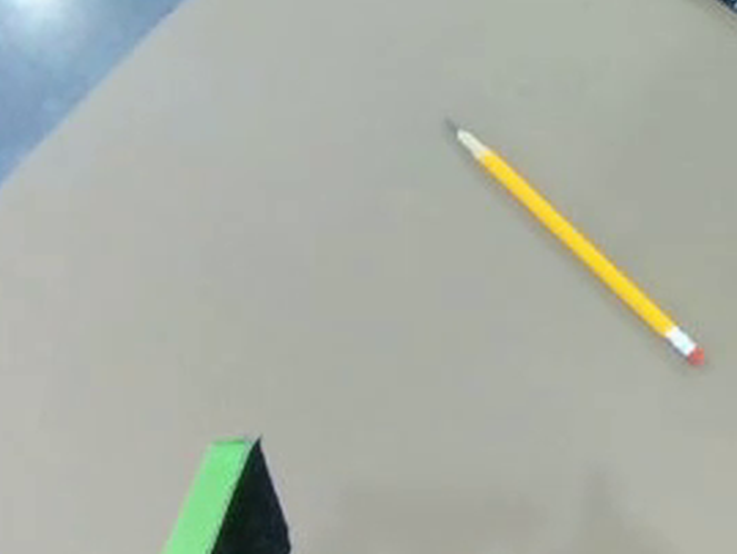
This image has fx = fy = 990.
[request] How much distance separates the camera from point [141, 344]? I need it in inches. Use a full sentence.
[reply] The camera sees point [141, 344] at a depth of 18 inches.
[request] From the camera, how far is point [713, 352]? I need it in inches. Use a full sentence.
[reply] The range from the camera to point [713, 352] is 16 inches.
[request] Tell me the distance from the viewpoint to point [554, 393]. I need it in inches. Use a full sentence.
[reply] Along the camera's viewing axis, point [554, 393] is 17 inches out.
